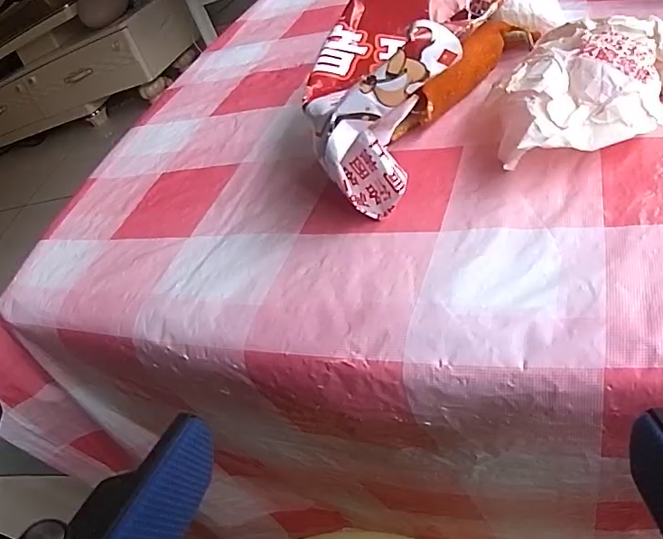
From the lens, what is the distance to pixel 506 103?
196mm

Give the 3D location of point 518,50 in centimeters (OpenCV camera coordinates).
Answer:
(9.6, -11.8, 26.9)

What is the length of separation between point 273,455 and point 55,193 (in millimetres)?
1537

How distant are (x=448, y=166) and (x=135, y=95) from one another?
71.92 inches

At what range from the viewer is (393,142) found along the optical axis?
0.793 ft

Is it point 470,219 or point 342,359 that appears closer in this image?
point 342,359

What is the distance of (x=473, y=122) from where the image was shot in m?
0.23

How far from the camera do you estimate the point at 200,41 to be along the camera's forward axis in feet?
5.45

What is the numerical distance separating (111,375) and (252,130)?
14.9 cm

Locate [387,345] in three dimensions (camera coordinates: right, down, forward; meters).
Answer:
(0.016, 0.022, 0.163)

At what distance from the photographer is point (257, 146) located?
0.926 ft

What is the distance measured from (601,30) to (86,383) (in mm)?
299

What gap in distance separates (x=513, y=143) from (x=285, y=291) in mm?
96

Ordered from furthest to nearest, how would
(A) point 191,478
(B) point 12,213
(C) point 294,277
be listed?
(B) point 12,213, (C) point 294,277, (A) point 191,478

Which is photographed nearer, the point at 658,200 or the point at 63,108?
the point at 658,200

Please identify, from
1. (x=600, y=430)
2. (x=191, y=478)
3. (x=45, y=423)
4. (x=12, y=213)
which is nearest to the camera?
(x=191, y=478)

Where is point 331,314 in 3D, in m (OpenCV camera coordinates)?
(0.000, 0.014, 0.179)

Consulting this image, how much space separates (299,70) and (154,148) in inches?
4.08

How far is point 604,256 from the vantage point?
15.6cm

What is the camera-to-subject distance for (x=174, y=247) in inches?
9.48

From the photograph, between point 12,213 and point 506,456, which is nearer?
point 506,456

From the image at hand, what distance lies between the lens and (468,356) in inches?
5.90

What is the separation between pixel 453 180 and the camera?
8.23 inches
